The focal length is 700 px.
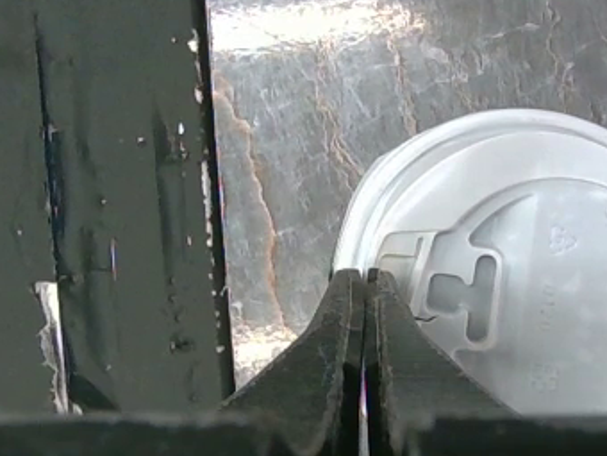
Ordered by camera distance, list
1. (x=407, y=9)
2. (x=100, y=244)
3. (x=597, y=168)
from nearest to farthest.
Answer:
(x=597, y=168) → (x=407, y=9) → (x=100, y=244)

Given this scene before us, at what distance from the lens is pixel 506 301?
15.4 cm

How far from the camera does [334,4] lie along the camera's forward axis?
0.257 metres

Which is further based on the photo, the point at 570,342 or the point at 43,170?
the point at 43,170

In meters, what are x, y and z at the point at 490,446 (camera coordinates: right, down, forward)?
(0.009, 0.011, 0.034)

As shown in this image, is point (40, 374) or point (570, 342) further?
point (40, 374)

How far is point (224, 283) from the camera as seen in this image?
0.892ft

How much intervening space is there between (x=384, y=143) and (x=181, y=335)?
0.106 meters

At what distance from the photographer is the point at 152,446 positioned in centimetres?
3.5

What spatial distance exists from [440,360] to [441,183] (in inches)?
2.52

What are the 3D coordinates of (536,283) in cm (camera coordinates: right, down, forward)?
(5.2, 1.2, 15.3)

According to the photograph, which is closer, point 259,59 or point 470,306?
point 470,306

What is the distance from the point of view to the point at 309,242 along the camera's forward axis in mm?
265

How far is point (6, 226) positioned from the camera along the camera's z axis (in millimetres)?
277

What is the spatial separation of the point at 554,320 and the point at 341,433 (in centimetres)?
9.7

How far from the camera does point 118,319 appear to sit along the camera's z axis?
0.276 metres

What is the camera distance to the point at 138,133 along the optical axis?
27.0 centimetres

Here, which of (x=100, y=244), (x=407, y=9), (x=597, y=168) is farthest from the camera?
(x=100, y=244)

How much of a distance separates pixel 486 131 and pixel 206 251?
5.65 inches

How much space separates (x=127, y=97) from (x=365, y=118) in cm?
9.0

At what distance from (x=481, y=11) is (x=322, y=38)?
0.060 meters

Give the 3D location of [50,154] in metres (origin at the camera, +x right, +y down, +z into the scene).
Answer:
(-0.095, -0.028, 0.274)

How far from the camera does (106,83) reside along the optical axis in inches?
10.62
